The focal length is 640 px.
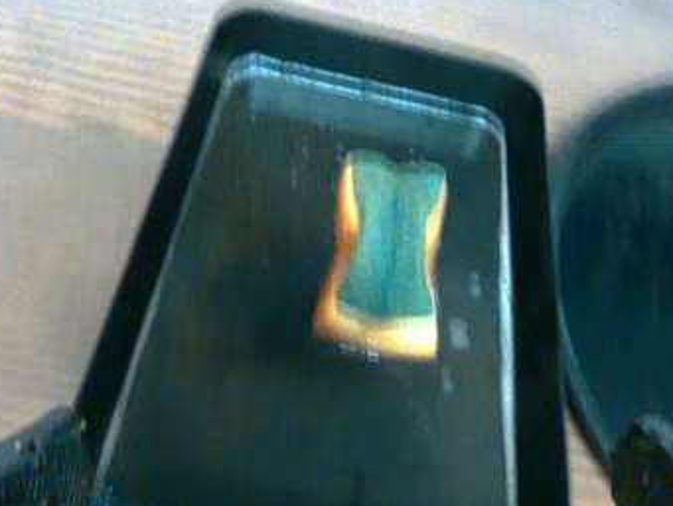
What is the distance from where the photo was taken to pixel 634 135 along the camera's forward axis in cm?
40.3

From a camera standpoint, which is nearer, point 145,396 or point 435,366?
point 145,396

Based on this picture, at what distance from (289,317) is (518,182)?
152 millimetres

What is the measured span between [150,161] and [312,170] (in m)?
0.09

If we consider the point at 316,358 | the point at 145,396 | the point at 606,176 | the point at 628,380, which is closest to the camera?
the point at 145,396

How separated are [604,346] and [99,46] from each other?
324mm

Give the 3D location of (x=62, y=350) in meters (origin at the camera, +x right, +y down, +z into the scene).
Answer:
(-0.117, 0.041, 0.278)

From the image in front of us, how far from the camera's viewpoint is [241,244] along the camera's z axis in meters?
0.32

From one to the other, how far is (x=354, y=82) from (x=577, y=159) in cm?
13.9

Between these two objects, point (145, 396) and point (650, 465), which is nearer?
point (650, 465)

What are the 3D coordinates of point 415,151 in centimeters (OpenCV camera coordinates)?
(4.5, -5.9, 36.6)

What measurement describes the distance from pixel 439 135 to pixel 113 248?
0.630 feet

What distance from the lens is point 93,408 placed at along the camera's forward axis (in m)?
0.25

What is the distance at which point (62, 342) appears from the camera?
0.917 ft

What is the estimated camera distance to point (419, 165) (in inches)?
14.23

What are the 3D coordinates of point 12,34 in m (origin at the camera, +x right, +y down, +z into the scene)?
(-0.185, -0.125, 0.363)

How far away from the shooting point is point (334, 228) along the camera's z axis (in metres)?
0.33

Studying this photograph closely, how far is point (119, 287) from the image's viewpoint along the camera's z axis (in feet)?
0.84

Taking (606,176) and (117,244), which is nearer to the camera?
(117,244)

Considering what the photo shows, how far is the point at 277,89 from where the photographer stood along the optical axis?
37.2cm

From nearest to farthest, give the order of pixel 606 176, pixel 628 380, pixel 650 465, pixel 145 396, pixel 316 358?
pixel 650 465 < pixel 145 396 < pixel 316 358 < pixel 628 380 < pixel 606 176

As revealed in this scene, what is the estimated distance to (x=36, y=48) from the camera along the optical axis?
361 mm
